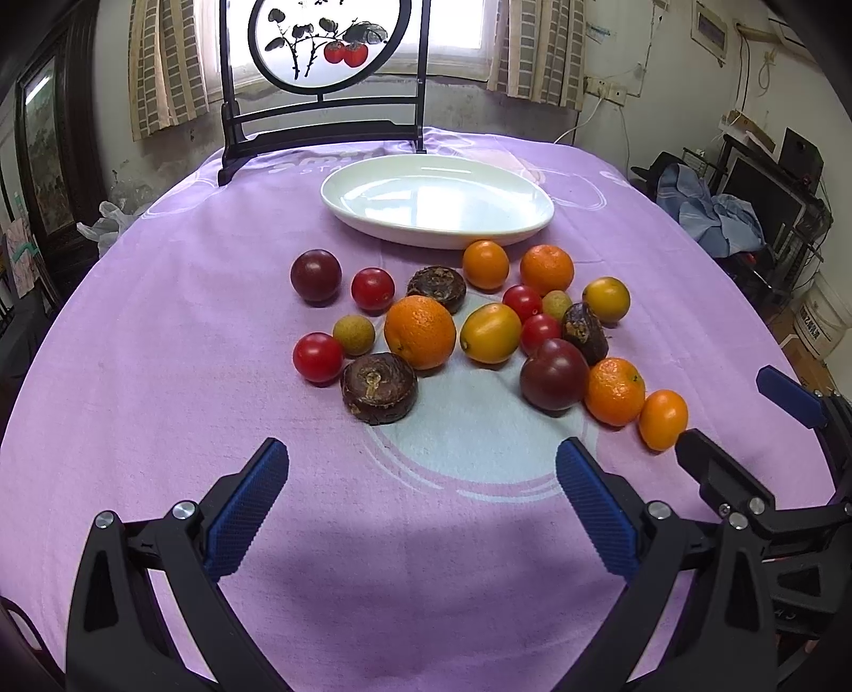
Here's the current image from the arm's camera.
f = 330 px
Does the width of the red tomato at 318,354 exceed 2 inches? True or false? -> false
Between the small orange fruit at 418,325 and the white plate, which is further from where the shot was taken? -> the white plate
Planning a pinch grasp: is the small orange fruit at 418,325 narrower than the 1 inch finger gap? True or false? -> false
